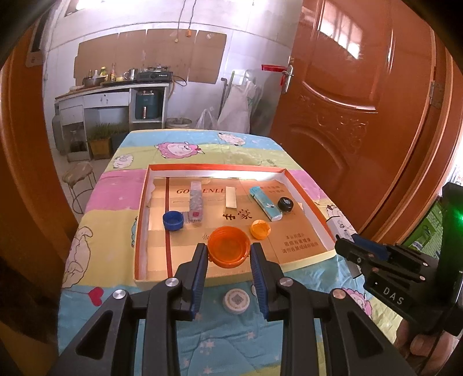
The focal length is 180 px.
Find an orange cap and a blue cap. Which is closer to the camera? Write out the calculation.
Orange cap: at (229, 245), depth ≈ 12.1 cm
Blue cap: at (172, 219), depth ≈ 24.2 cm
Depths: 12.1 < 24.2
Closer to the camera: orange cap
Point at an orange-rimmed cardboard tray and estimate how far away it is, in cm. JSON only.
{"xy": [299, 240], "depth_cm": 27.5}
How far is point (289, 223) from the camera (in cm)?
29.9
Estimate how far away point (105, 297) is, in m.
0.145
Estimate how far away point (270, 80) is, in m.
1.497
